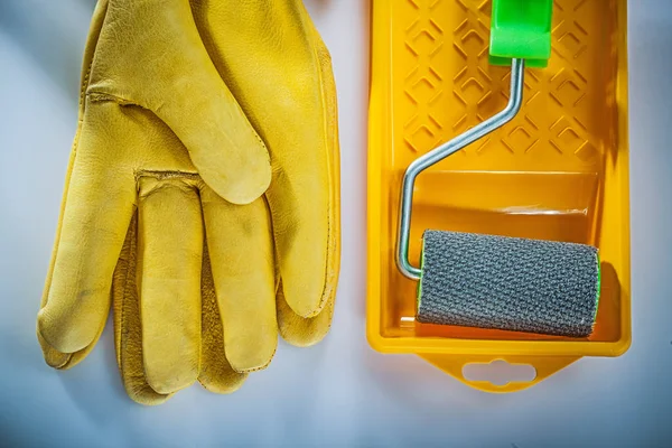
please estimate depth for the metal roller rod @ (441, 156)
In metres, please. approximately 0.493 metres
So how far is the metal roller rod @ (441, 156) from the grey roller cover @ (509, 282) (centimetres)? approximately 7.8 centimetres
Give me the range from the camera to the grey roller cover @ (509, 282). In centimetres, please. approximately 48.6 centimetres
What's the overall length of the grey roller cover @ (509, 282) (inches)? approximately 3.7 inches
